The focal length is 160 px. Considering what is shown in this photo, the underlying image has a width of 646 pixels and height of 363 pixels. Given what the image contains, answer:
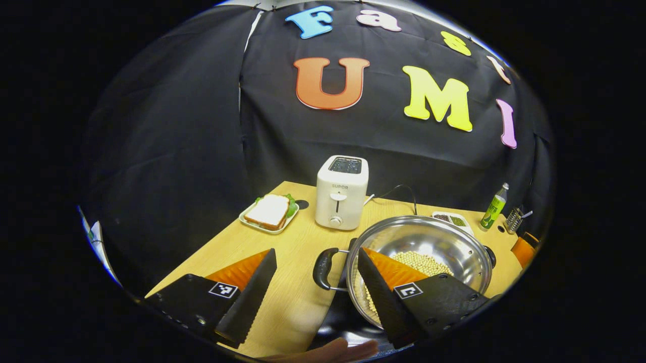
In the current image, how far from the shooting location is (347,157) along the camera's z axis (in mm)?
510

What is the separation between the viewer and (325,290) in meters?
0.234

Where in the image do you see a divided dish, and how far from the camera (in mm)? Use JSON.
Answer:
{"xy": [450, 219], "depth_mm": 394}

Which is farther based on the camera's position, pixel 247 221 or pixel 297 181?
pixel 297 181

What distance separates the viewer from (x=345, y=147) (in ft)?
2.000

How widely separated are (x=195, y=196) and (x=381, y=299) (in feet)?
2.351

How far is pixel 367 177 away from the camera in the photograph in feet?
1.211

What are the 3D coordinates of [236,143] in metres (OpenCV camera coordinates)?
(-0.379, -0.203, 0.630)

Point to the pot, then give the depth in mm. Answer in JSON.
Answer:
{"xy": [429, 237], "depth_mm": 287}

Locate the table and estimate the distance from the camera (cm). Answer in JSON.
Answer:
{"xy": [298, 297], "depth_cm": 21.7}

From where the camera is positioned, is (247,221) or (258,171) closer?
(247,221)

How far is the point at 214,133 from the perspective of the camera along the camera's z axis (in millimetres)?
530

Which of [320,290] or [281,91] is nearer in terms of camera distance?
[320,290]

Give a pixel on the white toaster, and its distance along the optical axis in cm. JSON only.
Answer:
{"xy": [340, 193], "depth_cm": 34.8}

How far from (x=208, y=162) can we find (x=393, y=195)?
788 mm

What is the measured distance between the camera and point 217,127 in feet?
1.748

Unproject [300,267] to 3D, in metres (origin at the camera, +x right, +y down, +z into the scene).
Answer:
(-0.043, 0.195, 0.287)

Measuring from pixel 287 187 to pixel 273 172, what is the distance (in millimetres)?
136

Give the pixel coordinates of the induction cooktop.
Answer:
[348, 315]

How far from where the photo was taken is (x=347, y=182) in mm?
341

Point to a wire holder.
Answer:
(515,218)

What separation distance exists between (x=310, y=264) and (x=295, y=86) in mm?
693

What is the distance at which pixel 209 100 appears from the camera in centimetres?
45.6
